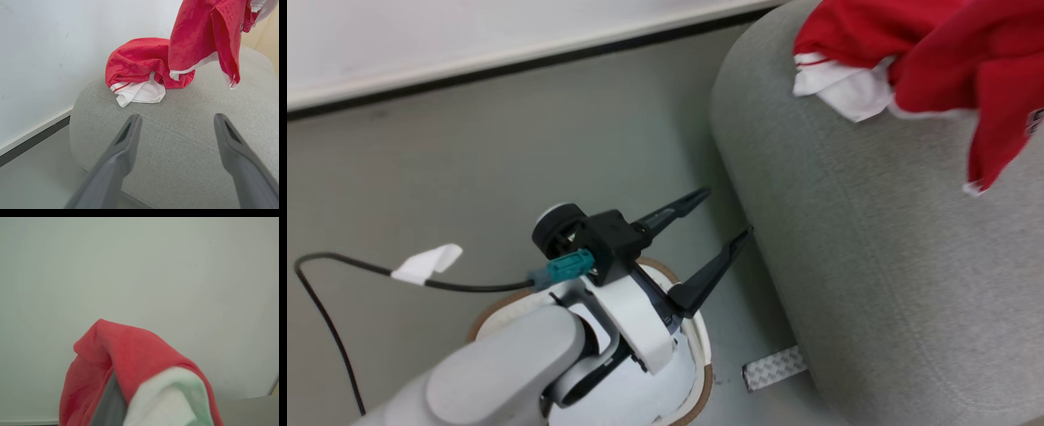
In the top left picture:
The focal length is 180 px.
Guess how far pixel <277, 93> is from the lens.
Answer: 49.3 cm.
What's the depth of pixel <14, 98> in this frame?
Answer: 54.7 cm.
Need to know the nearer one: pixel <181, 58> or pixel <31, 172>.
Answer: Pixel <181, 58>.
Given pixel <228, 61> and pixel <123, 15>, return the one farther from the camera.
Answer: Pixel <123, 15>.
